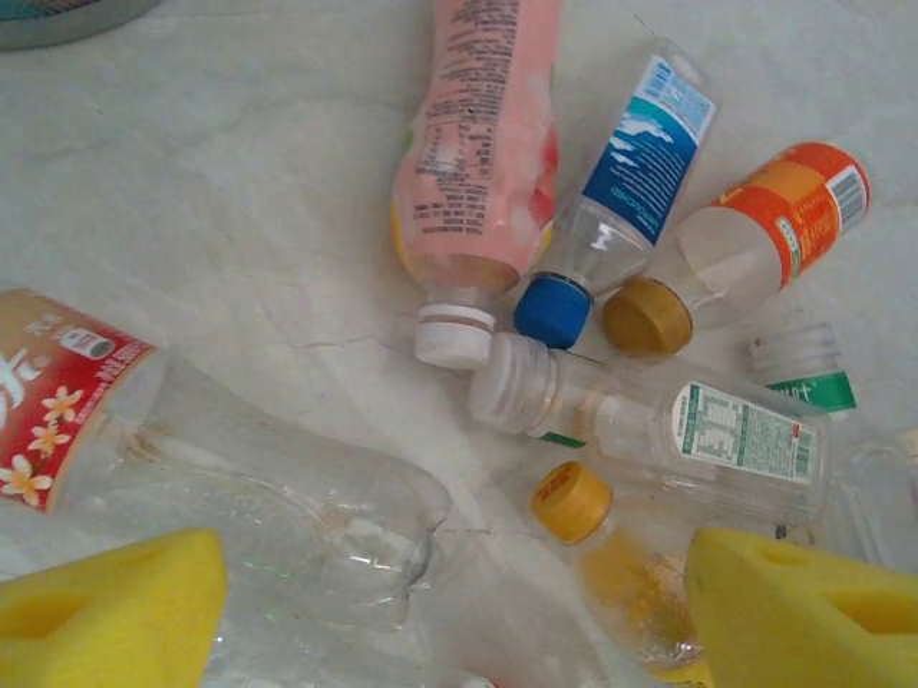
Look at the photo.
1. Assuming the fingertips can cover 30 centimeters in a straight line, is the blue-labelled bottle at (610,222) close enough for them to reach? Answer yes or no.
yes
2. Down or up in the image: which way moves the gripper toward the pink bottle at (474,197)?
up
